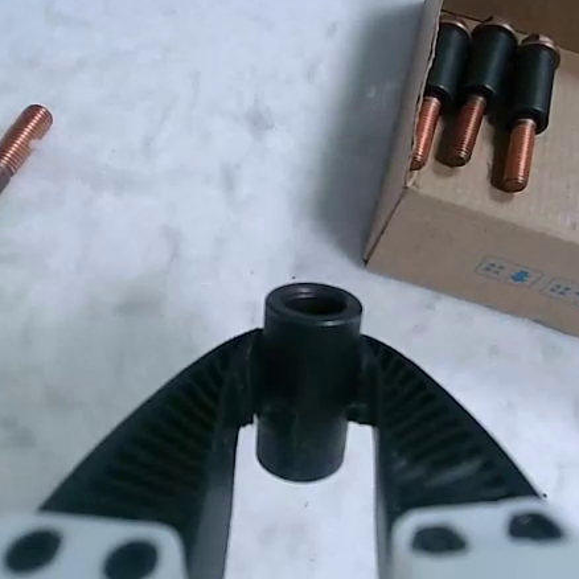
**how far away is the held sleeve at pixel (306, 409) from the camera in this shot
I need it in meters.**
0.119 m.

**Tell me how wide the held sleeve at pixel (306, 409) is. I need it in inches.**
0.8 in.

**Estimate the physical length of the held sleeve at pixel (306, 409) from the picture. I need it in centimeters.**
4.2 cm.

